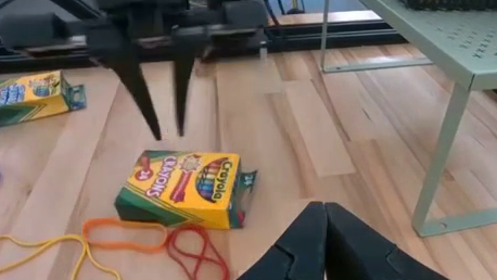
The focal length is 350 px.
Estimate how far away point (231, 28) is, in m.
0.27
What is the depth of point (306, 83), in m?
0.51
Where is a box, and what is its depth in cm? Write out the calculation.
Position in the image: (188, 187)
Edge pixels: (126, 184), (251, 193)
Apparent size = √((251 - 126)² + (193 - 184)²) = 125 px
Physical size ≈ 11.1 cm
Distance from the camera = focal length · physical size / apparent size = 350 · 11.1 / 125 = 31.1 cm
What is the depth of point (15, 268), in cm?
27.4
